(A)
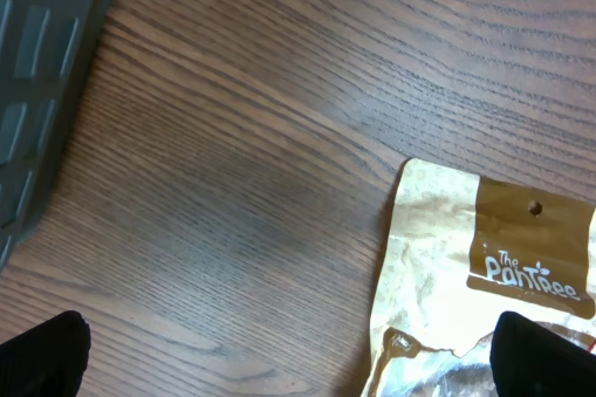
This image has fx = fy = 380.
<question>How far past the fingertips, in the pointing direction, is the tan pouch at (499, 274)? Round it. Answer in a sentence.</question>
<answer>In the gripper's forward direction, the gap from the tips to the tan pouch at (499, 274) measures 9 cm.</answer>
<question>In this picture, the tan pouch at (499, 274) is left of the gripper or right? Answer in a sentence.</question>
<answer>The tan pouch at (499, 274) is positioned to the gripper's right.</answer>
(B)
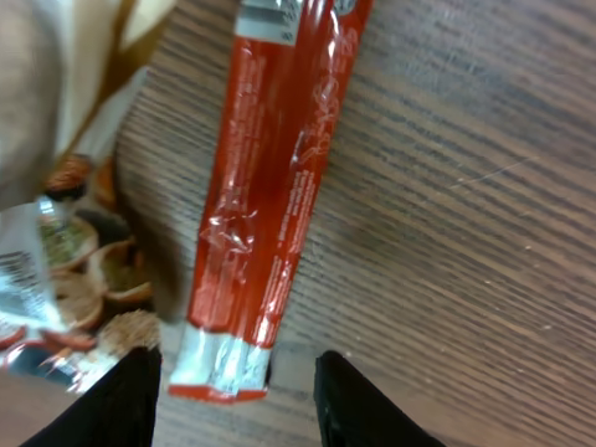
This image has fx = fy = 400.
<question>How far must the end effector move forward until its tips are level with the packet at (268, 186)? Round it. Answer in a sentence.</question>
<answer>The axial distance from the jaws to the packet at (268, 186) is 3 cm.</answer>
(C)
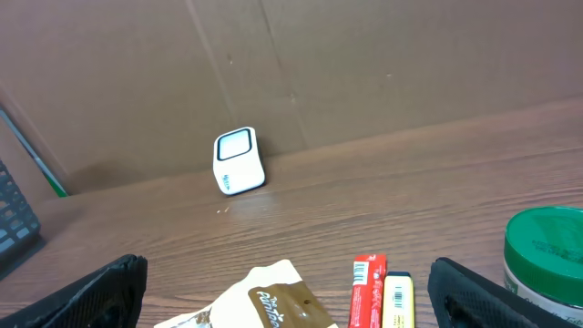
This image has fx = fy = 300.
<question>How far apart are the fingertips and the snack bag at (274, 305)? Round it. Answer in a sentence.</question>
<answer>The Euclidean distance from the gripper fingertips to the snack bag at (274, 305) is 22 cm.</answer>
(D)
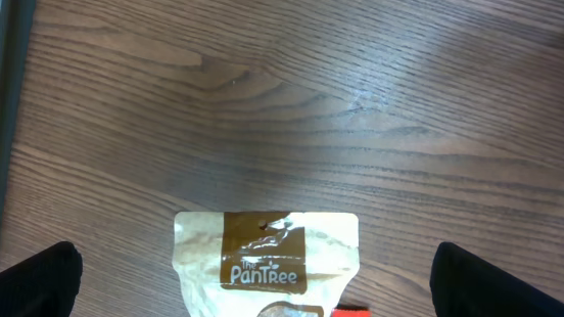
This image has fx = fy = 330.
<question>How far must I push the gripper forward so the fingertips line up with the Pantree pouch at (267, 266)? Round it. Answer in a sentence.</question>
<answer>Looking down the gripper's axis, the fingertips are behind the Pantree pouch at (267, 266) by 13 cm.</answer>
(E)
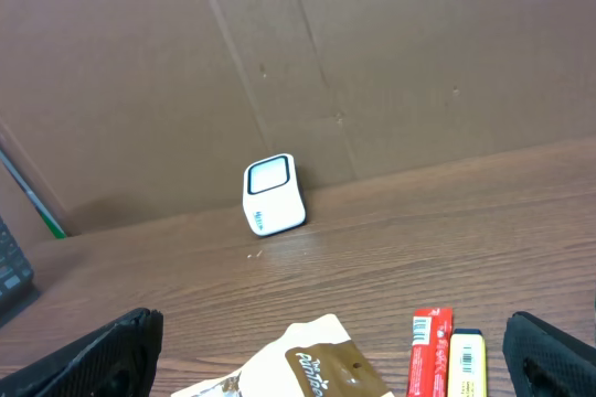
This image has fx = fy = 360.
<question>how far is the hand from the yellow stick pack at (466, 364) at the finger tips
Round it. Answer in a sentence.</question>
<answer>The straight-line distance between the gripper tips and the yellow stick pack at (466, 364) is 21 cm.</answer>
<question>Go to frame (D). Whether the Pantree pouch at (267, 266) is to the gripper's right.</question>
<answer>yes</answer>
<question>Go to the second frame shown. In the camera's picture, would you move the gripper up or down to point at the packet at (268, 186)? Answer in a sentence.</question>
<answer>For the fingers to point right at the packet at (268, 186), the wrist-cam view says move up.</answer>
